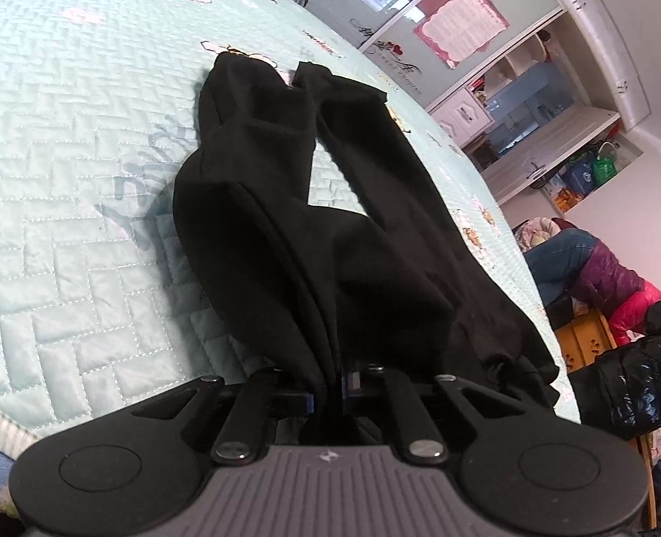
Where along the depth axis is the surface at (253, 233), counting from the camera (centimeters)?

13.9 cm

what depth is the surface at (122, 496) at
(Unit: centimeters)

4.0 cm

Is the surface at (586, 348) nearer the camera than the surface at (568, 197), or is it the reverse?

The surface at (586, 348)

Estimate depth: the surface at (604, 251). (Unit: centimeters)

116.4 cm

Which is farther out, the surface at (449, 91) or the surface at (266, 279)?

The surface at (449, 91)

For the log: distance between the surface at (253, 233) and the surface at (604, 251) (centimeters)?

169.0 cm

